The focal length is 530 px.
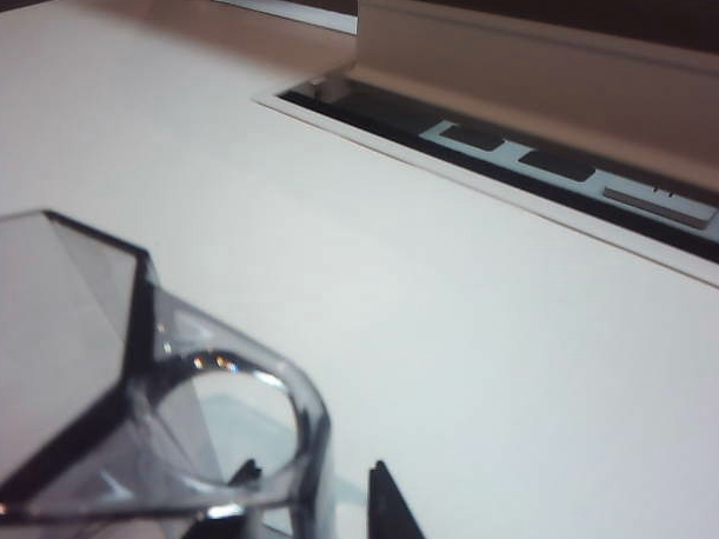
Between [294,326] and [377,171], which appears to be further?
[377,171]

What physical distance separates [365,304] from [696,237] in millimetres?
161

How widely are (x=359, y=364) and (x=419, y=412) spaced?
0.105 ft

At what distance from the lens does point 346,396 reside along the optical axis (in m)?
0.199

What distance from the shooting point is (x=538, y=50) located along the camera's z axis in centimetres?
34.1

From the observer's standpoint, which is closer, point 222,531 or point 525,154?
point 222,531

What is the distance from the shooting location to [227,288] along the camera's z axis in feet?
0.823

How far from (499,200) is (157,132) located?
0.251 m

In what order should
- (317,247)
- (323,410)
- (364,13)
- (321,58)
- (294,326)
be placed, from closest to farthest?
(323,410) → (294,326) → (317,247) → (364,13) → (321,58)

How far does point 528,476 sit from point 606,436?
0.103 ft

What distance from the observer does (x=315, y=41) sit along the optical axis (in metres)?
0.522

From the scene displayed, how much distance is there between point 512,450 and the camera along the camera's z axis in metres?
0.177

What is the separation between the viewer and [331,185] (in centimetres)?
31.6

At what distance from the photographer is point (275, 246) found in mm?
274

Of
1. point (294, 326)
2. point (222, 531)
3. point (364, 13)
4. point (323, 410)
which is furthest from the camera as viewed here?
point (364, 13)

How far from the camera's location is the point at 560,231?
265 millimetres

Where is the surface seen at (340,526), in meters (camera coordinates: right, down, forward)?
(-0.006, 0.078, 0.163)

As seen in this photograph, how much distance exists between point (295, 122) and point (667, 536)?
32.4 centimetres

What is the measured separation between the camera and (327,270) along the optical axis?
0.840 ft

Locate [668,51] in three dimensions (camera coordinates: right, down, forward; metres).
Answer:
(0.169, -0.119, 0.292)

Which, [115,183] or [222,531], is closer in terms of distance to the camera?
[222,531]

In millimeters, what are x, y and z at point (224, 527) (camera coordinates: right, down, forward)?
(-20, 38, 79)

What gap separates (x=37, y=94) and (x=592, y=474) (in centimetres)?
51.0
